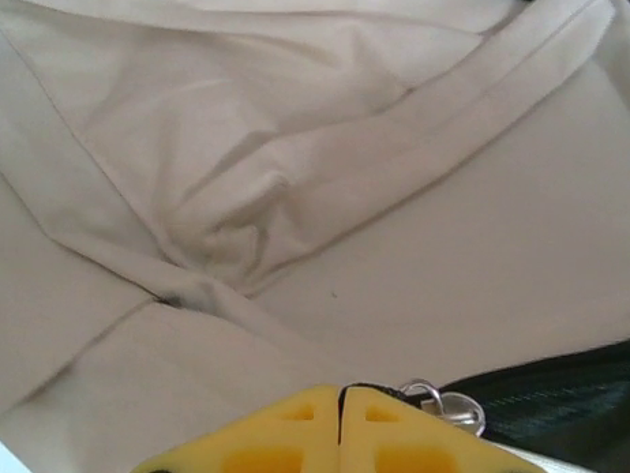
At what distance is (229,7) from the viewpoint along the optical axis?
22.9 centimetres

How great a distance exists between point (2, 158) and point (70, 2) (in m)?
0.07

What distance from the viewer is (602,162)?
252mm

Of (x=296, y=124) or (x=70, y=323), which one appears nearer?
(x=70, y=323)

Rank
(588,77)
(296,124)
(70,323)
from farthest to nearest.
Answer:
(588,77) → (296,124) → (70,323)

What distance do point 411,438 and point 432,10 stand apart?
0.23 m

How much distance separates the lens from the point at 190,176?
0.677 feet

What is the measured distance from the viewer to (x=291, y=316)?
0.20 meters

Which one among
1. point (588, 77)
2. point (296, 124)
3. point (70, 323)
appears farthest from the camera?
point (588, 77)

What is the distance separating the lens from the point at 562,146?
0.25m

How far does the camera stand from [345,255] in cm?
21.8

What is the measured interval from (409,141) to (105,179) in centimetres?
12.3

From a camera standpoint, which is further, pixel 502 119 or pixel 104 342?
pixel 502 119

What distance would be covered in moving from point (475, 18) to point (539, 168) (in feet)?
0.26

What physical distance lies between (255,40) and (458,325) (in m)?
0.14

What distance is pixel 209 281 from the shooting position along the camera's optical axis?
0.647ft

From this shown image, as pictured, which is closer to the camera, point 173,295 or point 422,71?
point 173,295

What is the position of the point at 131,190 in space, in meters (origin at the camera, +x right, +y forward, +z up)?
(-0.068, 0.202, 0.017)

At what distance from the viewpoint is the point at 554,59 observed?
25.6 cm

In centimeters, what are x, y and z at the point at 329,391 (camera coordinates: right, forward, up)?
(0.2, 8.9, -2.5)

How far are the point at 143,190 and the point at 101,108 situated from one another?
0.123 ft

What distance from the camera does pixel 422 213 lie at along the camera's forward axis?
9.01 inches

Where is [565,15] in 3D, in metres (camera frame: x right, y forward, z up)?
(0.126, 0.261, 0.111)
